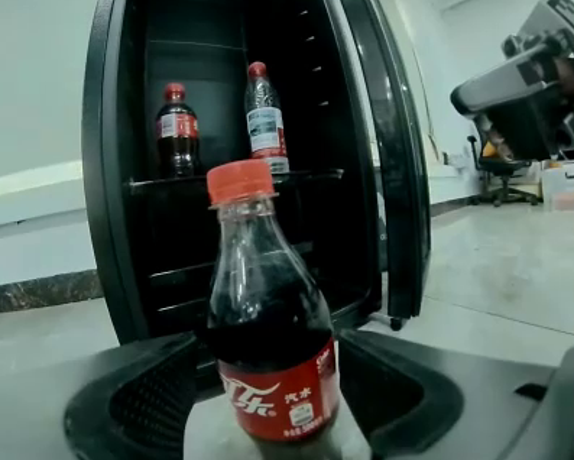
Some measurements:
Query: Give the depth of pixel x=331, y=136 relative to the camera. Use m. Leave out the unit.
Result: 0.356
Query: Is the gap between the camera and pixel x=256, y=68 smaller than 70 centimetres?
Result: yes
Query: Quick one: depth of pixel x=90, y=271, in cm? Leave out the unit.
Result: 54.8
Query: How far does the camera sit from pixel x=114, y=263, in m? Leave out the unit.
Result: 0.162
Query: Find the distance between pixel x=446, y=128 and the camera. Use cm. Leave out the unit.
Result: 180.7
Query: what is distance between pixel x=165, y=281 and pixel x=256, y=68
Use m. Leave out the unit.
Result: 0.394
